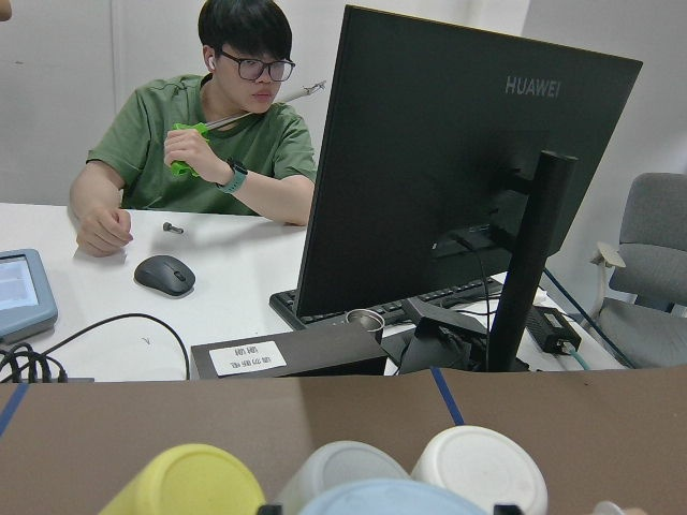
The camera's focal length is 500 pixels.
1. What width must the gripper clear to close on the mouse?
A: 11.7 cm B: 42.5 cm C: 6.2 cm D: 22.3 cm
C
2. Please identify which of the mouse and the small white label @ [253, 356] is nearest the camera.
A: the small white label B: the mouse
A
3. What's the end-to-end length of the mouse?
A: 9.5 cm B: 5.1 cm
A
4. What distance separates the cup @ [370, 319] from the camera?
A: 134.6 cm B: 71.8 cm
B
